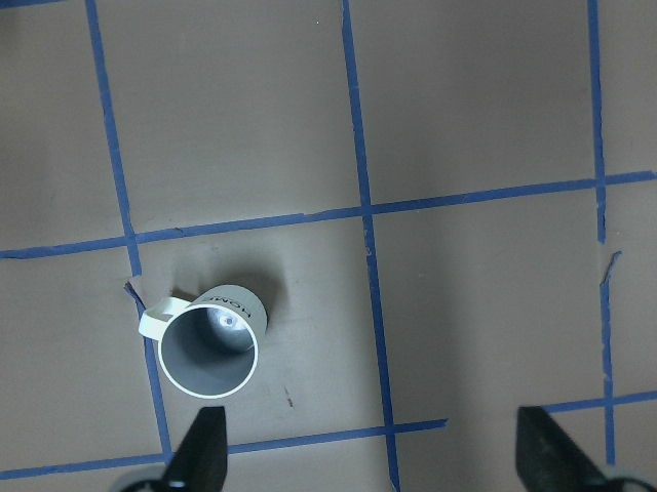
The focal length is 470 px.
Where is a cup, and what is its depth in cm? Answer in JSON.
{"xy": [210, 335], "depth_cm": 49.5}
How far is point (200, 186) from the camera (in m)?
0.475
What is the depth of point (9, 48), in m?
0.454
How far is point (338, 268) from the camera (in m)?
0.489
